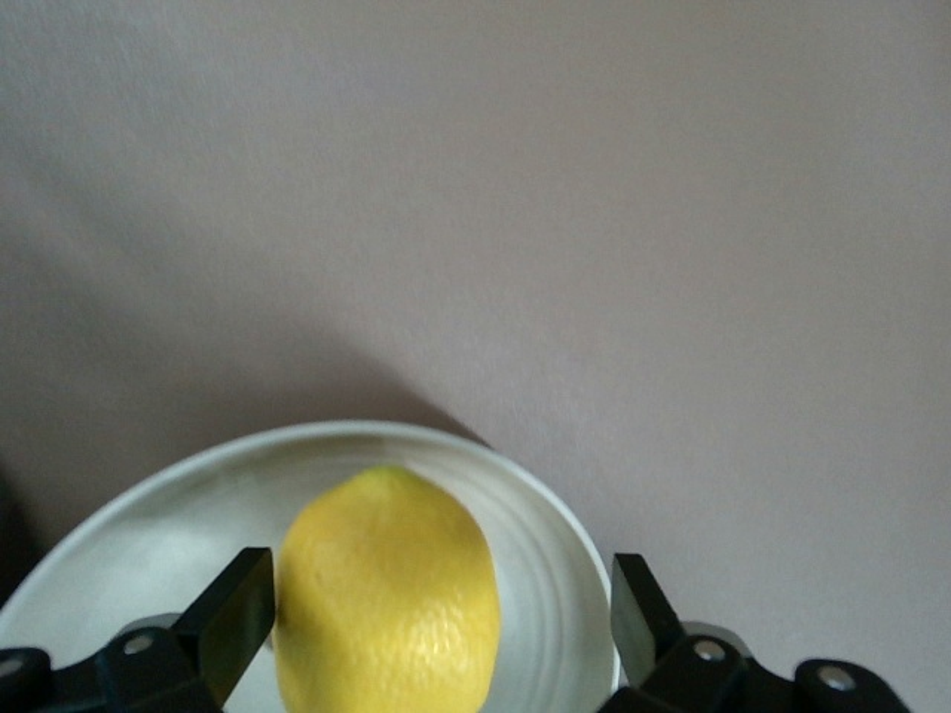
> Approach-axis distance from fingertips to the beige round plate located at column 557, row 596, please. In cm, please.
Roughly 3.8cm.
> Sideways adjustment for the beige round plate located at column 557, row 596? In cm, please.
About 3.8cm to the right.
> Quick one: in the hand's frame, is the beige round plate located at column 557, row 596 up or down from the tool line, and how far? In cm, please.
Move 2.4cm down.
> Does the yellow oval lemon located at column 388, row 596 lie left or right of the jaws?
I'm going with left.
